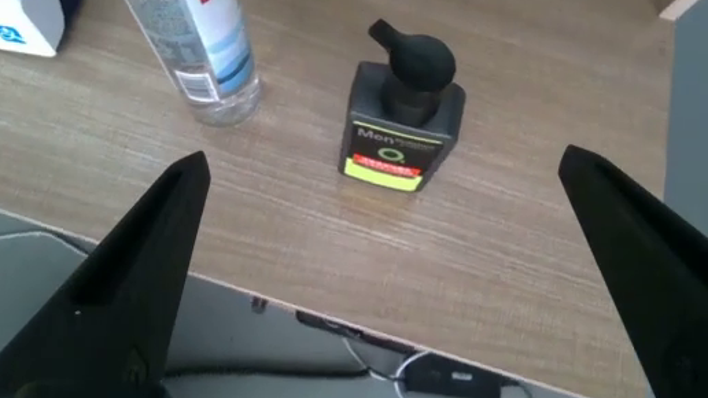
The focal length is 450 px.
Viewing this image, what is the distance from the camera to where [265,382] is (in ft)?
3.215

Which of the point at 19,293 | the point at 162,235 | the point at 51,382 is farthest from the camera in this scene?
the point at 19,293

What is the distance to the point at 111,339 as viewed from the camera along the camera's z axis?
2.69 inches

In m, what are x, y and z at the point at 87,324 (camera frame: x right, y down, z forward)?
(-0.042, 0.020, 0.069)

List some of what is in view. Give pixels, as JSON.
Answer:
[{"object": "water bottle", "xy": [184, 30]}, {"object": "pump bottle", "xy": [399, 126]}]

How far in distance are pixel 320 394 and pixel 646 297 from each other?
0.992 metres

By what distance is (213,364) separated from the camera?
3.215 ft

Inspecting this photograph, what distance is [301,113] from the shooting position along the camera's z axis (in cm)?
33.9

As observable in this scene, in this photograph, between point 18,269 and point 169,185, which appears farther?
point 18,269

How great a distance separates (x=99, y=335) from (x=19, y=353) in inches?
0.42

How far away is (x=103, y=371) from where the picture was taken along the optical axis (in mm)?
66

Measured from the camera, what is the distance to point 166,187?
9.8cm

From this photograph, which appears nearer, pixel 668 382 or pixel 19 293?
pixel 668 382

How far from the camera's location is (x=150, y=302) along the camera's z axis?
0.266ft

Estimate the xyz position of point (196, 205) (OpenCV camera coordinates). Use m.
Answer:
(-0.038, 0.001, 0.106)

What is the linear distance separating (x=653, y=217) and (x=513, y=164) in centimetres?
27.0

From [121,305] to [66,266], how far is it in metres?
1.005

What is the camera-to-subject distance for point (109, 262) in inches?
3.13
